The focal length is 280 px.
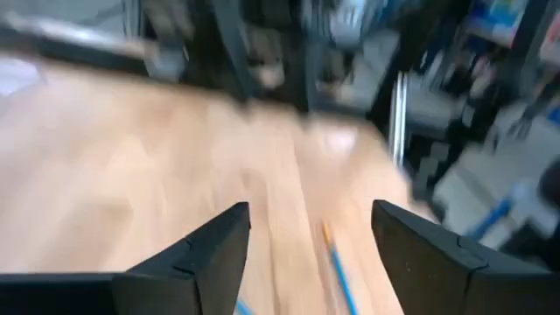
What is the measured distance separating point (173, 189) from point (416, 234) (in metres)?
0.285

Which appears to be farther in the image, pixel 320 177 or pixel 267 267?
pixel 320 177

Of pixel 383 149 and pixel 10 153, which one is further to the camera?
pixel 383 149

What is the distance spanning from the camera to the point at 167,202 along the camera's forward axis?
0.297 m

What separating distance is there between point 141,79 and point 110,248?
13.71 inches

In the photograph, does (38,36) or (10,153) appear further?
(38,36)

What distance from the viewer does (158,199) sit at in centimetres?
29.7

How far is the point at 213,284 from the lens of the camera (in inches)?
2.70

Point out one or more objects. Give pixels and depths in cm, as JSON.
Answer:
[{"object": "brush", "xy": [337, 268], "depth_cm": 28.5}]

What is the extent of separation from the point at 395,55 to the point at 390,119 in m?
0.116

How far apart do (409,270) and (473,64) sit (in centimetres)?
449.0

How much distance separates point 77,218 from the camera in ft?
0.839

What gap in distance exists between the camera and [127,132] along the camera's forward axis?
37.1 cm

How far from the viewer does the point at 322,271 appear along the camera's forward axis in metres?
0.279

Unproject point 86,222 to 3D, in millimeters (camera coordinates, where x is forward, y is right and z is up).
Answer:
(255, -178, -57)

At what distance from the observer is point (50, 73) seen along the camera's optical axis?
43.3 centimetres

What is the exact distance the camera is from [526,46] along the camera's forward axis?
538 millimetres

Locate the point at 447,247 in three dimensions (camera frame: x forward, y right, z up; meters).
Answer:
(0.067, 0.040, -0.021)
